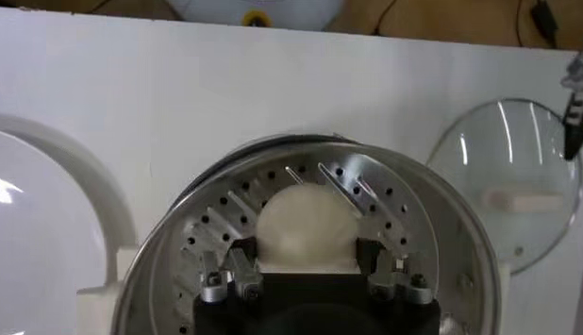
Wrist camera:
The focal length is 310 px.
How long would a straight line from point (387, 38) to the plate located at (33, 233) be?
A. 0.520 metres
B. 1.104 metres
A. 0.520 metres
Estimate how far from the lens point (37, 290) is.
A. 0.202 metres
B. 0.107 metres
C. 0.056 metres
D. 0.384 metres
D. 0.384 metres
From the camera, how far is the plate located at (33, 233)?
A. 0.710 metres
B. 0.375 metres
B. 0.375 metres
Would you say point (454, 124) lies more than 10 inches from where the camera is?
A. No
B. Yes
B. Yes
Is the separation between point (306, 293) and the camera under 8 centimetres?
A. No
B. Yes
A. No
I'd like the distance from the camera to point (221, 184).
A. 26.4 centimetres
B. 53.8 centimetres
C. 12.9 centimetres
A. 26.4 centimetres
